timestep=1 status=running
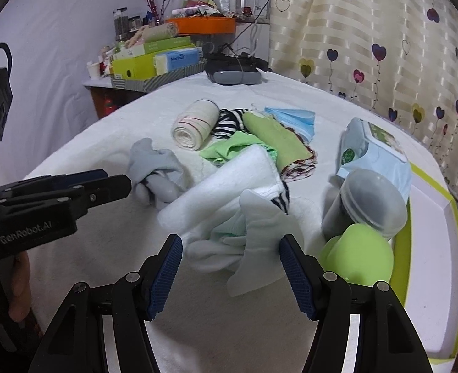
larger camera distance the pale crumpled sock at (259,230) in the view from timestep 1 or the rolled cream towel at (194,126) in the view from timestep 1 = rolled cream towel
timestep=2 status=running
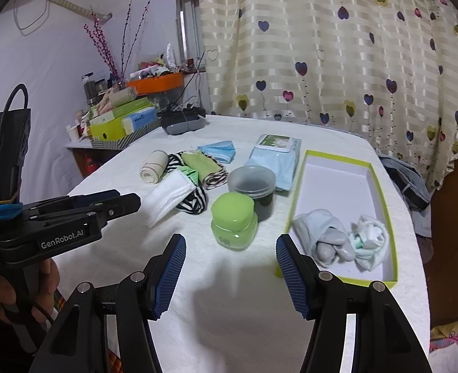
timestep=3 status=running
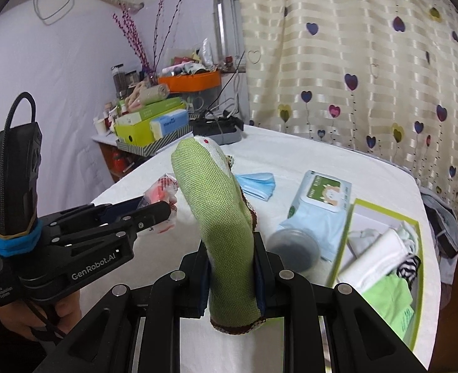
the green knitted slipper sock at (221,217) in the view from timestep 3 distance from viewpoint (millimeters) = 91
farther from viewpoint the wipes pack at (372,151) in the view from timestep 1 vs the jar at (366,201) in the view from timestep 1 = wipes pack
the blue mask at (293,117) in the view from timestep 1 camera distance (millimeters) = 269
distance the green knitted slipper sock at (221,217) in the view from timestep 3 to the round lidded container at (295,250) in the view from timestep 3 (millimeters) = 158
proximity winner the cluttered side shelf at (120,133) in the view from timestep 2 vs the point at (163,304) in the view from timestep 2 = point at (163,304) in the view from timestep 2
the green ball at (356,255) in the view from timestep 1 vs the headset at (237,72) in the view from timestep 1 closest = green ball
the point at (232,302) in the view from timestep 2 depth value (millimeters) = 184
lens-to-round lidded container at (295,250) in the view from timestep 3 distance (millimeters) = 211
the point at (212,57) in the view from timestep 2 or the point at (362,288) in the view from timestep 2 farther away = point at (212,57) in the view from timestep 2
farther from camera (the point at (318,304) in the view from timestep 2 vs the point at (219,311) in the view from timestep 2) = point at (219,311) in the view from timestep 2
